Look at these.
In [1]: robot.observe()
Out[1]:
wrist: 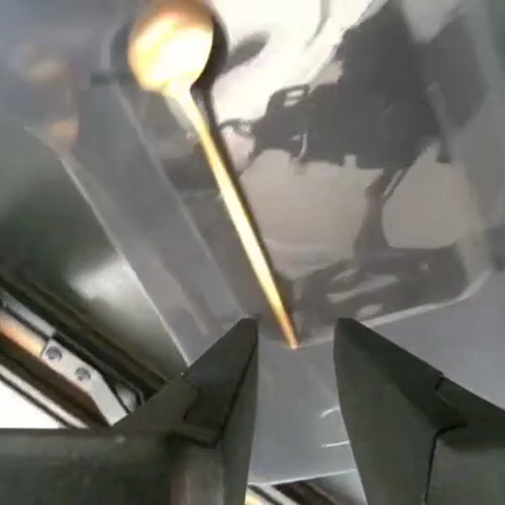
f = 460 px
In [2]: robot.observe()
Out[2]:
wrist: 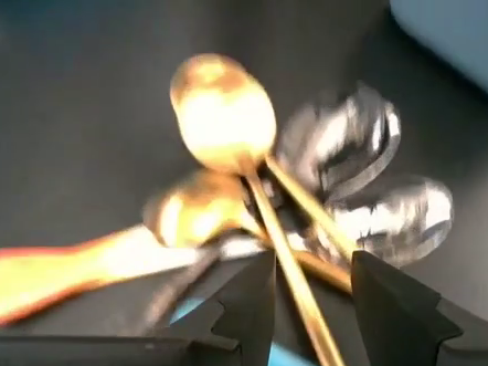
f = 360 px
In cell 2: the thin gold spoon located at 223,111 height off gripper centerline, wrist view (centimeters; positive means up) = 4.1
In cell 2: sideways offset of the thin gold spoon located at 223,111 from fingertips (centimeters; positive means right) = -3.3
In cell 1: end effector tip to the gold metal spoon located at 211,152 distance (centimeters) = 11.6
